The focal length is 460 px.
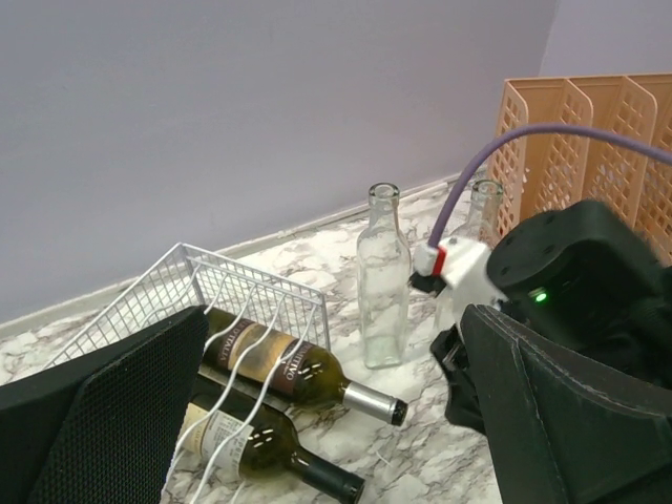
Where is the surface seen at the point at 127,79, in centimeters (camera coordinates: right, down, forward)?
(-25.5, -21.2, 57.0)

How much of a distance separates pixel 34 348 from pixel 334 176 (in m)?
0.517

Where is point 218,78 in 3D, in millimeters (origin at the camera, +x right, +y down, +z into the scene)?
(-155, -232, 616)

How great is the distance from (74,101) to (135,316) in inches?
11.76

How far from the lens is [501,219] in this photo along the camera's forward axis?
647mm

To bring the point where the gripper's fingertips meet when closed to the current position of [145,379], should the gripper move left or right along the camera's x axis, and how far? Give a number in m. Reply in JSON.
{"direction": "left", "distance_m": 0.044}

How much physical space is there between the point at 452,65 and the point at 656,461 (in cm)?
80.6

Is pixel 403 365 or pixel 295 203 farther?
pixel 295 203

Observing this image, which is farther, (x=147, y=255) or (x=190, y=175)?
(x=147, y=255)

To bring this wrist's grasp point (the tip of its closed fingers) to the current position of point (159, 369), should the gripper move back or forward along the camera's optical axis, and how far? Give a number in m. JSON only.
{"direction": "back", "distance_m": 0.035}

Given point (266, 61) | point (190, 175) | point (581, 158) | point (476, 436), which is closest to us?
point (476, 436)

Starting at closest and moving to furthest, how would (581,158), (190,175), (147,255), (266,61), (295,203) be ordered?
(581,158)
(266,61)
(190,175)
(147,255)
(295,203)

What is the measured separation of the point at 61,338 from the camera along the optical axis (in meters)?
0.655

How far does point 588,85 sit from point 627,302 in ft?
1.594

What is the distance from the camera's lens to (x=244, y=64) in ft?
2.030

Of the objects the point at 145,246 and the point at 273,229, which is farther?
the point at 273,229

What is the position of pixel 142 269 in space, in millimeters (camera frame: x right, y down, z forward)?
(-308, 28, 740)

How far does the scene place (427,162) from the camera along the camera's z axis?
876 millimetres

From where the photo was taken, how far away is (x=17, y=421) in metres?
0.068

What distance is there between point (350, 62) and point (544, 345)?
0.656m

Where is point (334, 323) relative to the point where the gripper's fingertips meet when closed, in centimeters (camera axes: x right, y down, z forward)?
(-0.1, 8.2, 49.9)

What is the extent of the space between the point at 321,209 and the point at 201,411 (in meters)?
0.449

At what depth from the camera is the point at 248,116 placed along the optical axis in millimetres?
665

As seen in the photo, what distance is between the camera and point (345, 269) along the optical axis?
2.393ft

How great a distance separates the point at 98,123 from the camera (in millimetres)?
585

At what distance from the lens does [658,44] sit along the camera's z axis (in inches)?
26.29

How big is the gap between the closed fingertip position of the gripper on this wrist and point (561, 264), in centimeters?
13.1
